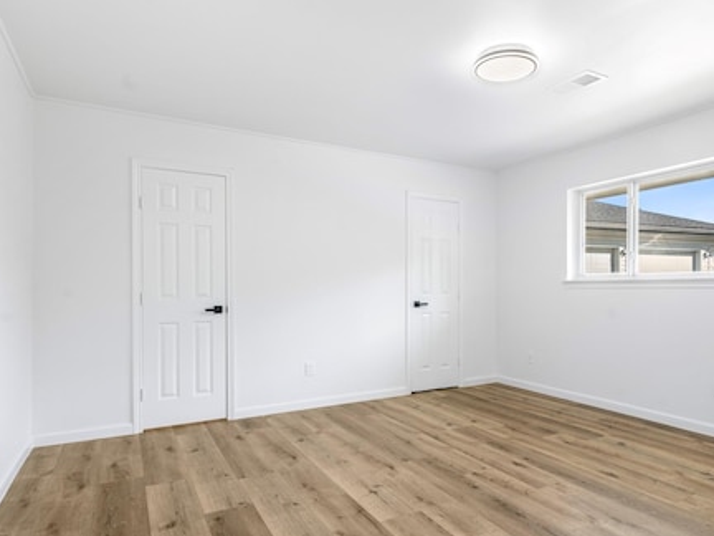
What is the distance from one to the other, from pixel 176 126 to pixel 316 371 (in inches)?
98.4

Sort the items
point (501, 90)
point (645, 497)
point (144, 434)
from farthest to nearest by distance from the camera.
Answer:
point (144, 434) > point (501, 90) > point (645, 497)

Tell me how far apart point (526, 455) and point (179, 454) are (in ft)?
7.99

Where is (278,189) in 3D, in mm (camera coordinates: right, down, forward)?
(-701, -729, 4663)

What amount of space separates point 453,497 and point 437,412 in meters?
1.81

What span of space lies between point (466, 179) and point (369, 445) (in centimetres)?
341

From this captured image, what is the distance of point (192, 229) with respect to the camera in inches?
171

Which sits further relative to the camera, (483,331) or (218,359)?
(483,331)

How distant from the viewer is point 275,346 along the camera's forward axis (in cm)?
455

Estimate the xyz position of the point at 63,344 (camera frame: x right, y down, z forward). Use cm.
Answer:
(-218, 60, 391)

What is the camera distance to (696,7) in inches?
87.5

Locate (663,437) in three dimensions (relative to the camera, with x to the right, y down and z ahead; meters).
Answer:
(2.36, 1.30, 3.28)

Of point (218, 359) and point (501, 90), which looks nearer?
point (501, 90)

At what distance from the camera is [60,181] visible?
13.1 feet

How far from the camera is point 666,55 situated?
2.68 m

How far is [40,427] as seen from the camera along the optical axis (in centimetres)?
382

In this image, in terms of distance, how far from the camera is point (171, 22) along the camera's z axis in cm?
277

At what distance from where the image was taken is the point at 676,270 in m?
3.74

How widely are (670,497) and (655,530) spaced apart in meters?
0.44

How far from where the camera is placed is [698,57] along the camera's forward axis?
2678 mm

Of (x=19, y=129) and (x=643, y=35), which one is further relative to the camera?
(x=19, y=129)

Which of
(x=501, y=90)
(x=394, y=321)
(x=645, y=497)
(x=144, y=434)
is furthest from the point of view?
(x=394, y=321)

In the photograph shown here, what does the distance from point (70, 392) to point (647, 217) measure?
504 cm
